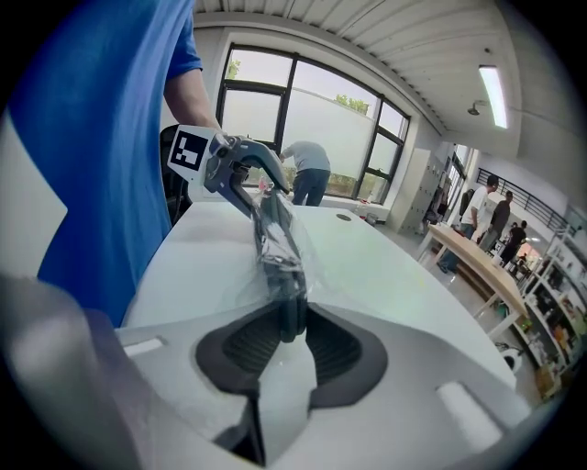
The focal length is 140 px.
Prompt: Give an estimate of the distance between point column 337, row 206 and point column 356, row 240. (Unit: inches)
Response: approx. 84.8in

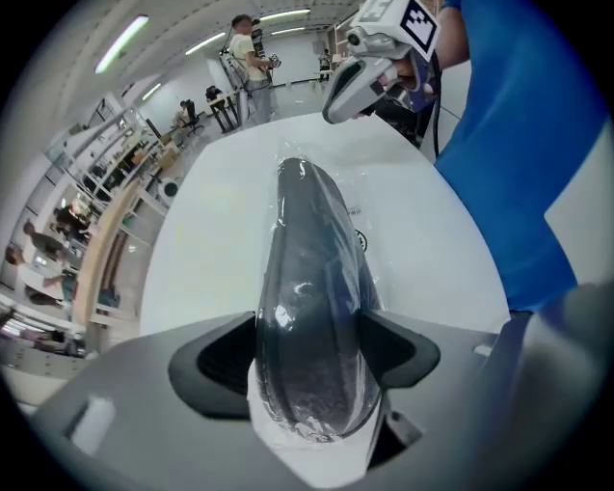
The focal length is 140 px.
Prompt: Give an estimate of the distance between point column 294, row 121 and point column 177, row 232. (Unit: inches)
Response: approx. 17.6in

